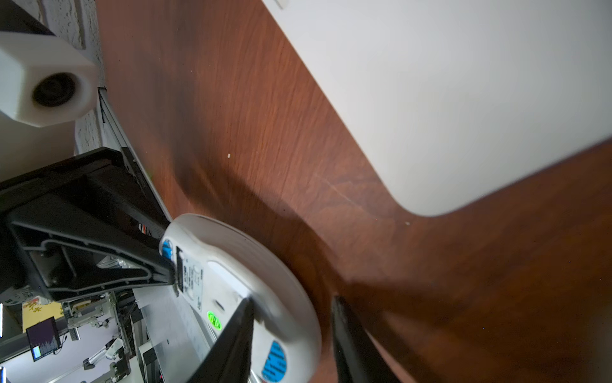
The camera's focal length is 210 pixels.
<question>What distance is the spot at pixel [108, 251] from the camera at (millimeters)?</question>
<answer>121 millimeters.</answer>
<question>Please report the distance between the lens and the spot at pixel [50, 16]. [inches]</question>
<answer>15.3 inches.</answer>
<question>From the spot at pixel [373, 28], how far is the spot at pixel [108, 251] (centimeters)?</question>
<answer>16.1 centimeters.</answer>
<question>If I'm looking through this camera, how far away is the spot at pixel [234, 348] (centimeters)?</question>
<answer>7.3 centimeters.</answer>
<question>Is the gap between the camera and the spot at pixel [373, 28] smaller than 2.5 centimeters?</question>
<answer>No.</answer>
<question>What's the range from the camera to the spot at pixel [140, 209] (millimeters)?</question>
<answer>140 millimeters.</answer>
